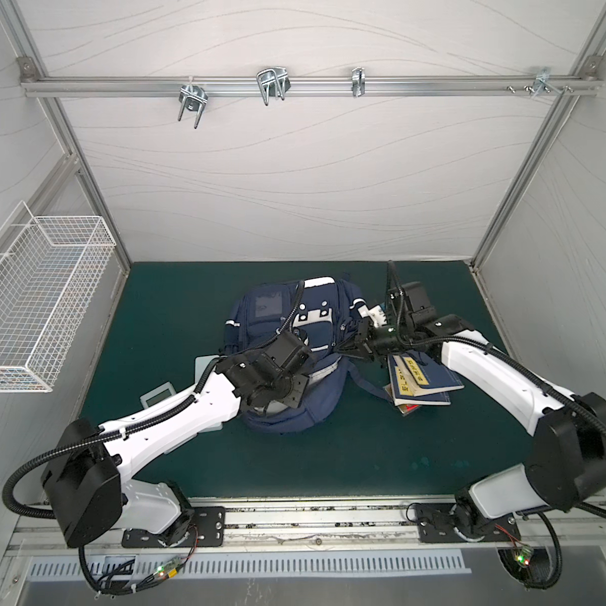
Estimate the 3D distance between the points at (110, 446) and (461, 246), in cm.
116.8
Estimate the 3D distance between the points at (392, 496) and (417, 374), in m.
0.285
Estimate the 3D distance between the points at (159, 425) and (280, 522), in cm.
45.8
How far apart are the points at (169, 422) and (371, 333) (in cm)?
42.7
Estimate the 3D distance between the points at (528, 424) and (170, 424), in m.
0.463
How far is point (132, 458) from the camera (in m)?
0.428
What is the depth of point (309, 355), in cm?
63.4
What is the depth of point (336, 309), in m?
0.960
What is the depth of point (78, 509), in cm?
40.7
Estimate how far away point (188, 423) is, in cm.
48.1
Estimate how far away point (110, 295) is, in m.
1.191
